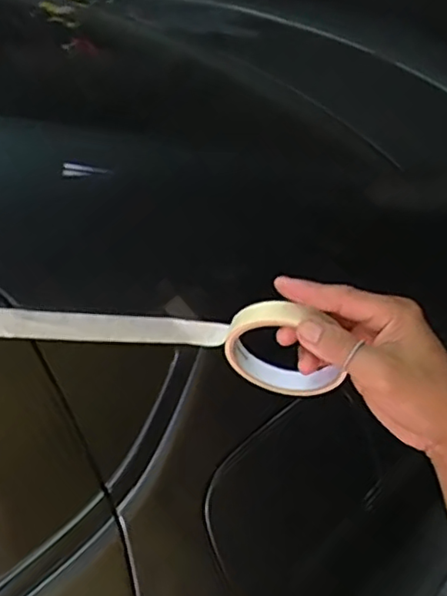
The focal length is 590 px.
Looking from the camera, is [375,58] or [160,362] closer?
[160,362]

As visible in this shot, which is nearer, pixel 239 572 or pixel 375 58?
pixel 239 572

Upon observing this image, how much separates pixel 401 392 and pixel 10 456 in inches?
10.08

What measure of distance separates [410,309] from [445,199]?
0.805m

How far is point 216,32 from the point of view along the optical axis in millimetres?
1292

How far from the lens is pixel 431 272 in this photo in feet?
4.605

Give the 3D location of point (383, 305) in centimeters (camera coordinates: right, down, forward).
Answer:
(10.7, 0.5, 40.7)

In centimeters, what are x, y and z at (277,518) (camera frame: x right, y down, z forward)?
(6.5, 27.1, 74.6)

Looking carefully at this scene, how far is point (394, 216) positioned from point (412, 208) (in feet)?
0.133

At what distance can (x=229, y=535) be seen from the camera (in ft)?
2.500

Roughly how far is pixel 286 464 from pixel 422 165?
625mm

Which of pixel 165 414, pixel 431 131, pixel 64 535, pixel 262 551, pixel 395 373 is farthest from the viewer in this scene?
pixel 431 131

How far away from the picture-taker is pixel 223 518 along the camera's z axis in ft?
2.495

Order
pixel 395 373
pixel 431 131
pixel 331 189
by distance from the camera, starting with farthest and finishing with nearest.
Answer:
pixel 331 189
pixel 431 131
pixel 395 373

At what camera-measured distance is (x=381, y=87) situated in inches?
42.81

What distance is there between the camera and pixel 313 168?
1211 millimetres

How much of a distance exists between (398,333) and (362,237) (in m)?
0.926

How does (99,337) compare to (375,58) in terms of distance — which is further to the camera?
(375,58)

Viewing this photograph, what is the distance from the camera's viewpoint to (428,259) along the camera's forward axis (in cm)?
134.1

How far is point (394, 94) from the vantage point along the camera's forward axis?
103.7cm

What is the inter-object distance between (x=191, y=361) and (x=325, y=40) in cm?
96.3

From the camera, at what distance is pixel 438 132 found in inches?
39.16

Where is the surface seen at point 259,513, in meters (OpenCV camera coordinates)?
(0.044, 0.267, 0.749)
